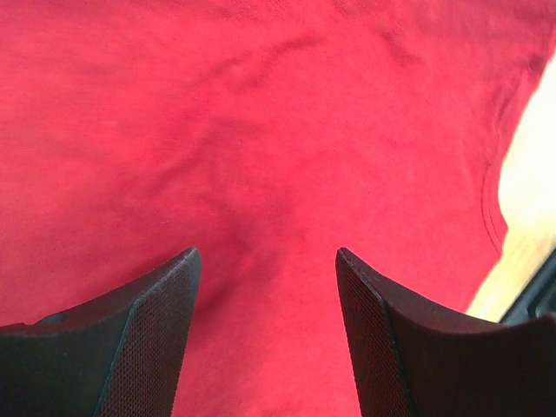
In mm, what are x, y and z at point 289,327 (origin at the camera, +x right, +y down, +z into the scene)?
(6, 69, 204)

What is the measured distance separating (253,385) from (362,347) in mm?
116

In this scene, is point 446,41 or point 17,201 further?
point 446,41

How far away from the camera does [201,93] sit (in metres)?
0.164

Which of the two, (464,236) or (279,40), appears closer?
(279,40)

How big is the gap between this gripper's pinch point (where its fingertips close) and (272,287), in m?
0.051

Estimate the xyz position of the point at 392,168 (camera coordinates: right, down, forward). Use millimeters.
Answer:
(75, -29, 228)

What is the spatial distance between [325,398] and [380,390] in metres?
0.158

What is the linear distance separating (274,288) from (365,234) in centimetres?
7.2

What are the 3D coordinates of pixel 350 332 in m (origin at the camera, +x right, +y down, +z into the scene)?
(0.025, 0.043, 0.123)

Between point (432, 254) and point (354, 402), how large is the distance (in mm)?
122

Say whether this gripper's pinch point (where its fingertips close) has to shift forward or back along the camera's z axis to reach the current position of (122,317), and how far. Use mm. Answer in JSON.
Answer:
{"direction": "back", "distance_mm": 70}

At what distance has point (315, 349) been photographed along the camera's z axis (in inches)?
8.47

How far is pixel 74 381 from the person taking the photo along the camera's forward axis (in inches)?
2.41

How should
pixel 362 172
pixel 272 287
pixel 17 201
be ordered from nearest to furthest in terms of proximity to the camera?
pixel 17 201
pixel 272 287
pixel 362 172

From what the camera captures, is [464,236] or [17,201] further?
[464,236]

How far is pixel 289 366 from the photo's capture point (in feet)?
0.680

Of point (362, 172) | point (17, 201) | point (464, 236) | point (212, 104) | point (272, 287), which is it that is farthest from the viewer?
point (464, 236)

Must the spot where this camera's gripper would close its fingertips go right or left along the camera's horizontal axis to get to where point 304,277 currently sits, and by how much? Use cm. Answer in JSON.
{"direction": "right", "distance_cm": 2.1}

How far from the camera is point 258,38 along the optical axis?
17.4 centimetres

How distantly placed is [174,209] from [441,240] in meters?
0.202

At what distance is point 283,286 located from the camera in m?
0.198

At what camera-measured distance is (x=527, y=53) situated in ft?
0.945

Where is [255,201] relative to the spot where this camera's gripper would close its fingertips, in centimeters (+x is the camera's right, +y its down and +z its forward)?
(-0.7, -2.5, 3.5)

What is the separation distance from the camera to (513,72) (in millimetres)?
282

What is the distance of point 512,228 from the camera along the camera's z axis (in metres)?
0.308

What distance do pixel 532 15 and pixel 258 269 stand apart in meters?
0.314
